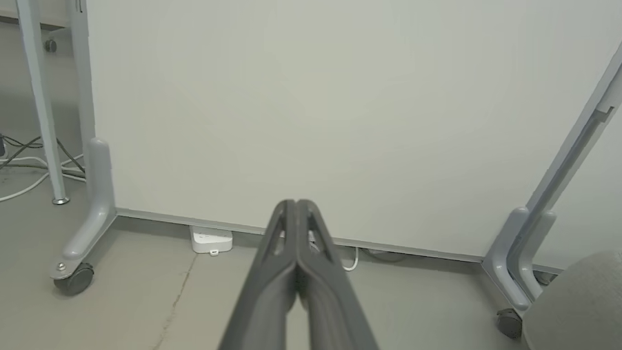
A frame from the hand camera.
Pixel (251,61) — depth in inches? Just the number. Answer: 24.6
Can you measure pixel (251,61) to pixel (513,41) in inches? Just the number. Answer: 19.2
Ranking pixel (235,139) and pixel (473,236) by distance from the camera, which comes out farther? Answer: pixel (473,236)
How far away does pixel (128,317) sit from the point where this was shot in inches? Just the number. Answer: 24.2
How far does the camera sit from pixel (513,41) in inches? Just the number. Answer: 24.8
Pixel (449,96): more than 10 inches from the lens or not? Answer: Yes
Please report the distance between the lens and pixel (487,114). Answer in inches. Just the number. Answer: 27.3
